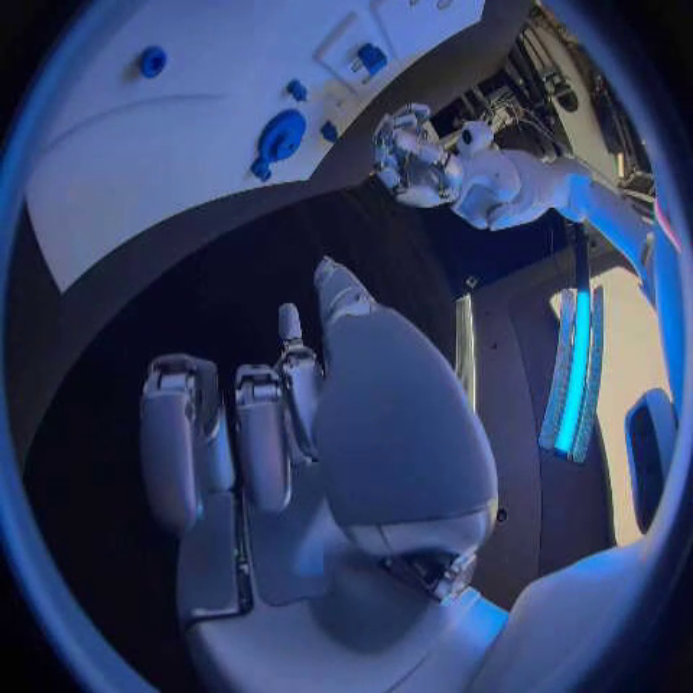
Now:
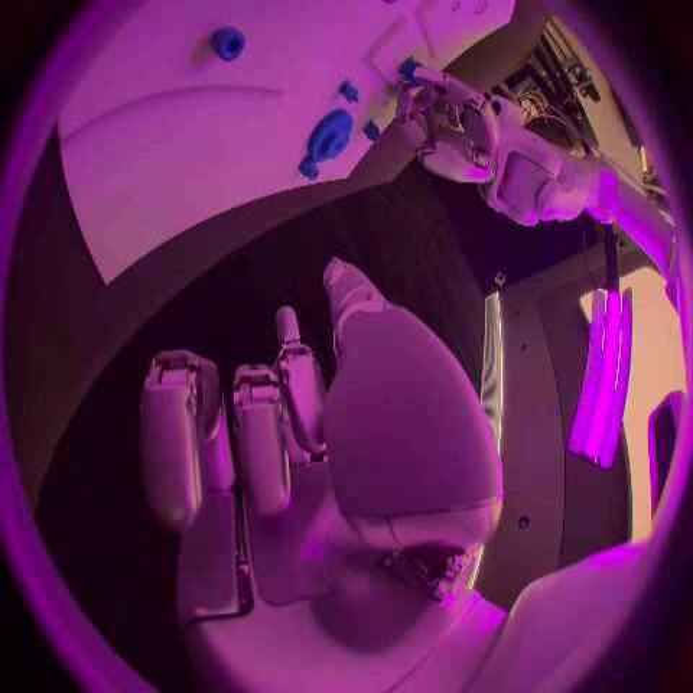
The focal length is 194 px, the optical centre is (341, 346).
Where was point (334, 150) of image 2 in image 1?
[286, 151]
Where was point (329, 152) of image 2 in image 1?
[281, 152]
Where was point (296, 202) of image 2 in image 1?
[254, 204]
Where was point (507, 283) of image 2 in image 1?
[478, 286]
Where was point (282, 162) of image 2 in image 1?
[235, 165]
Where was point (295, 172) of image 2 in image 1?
[247, 173]
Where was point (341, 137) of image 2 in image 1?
[293, 138]
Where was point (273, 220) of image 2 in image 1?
[231, 221]
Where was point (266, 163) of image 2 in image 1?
[215, 166]
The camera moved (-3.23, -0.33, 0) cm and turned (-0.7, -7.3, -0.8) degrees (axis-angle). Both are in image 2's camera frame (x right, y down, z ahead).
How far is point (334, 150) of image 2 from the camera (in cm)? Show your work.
In image 1: (286, 151)
Lens distortion: too large to triangulate
Depth by eye ~ 18.5 cm
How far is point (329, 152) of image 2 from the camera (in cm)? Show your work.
In image 1: (281, 152)
Lens distortion: too large to triangulate
Depth by eye ~ 18.3 cm
